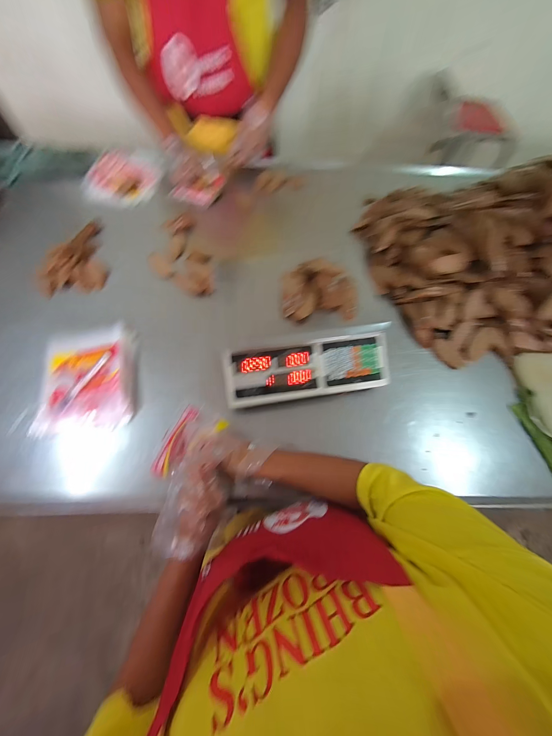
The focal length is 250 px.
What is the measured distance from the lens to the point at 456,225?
1.867 feet

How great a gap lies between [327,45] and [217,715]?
7.885ft

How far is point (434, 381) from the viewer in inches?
22.38

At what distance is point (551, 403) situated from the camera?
497 millimetres

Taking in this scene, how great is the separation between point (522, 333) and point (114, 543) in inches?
66.89

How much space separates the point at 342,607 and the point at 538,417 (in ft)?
2.00

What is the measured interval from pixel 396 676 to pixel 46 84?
106.51 inches

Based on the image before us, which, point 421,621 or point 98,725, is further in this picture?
point 98,725

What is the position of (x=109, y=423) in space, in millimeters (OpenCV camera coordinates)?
(-319, 106, 470)

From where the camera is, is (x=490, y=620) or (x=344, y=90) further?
(x=344, y=90)

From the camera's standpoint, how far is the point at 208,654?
19.4 cm

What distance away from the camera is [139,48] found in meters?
0.73

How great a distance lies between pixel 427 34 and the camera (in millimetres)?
1201

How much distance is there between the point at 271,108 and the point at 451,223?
25.88 inches

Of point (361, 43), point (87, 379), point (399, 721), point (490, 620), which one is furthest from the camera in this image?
point (361, 43)

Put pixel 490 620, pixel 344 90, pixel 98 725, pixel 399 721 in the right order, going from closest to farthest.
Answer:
1. pixel 399 721
2. pixel 490 620
3. pixel 98 725
4. pixel 344 90

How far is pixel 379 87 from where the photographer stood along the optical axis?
142.5 centimetres

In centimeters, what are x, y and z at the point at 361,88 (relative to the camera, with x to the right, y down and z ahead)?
(51.1, -166.4, 146.2)

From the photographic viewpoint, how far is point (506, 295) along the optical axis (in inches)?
22.36

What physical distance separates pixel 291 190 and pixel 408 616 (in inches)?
43.50

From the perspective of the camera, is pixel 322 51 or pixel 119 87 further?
pixel 322 51

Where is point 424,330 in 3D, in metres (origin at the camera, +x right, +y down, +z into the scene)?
(0.351, -0.089, 0.580)

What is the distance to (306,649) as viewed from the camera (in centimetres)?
17.4
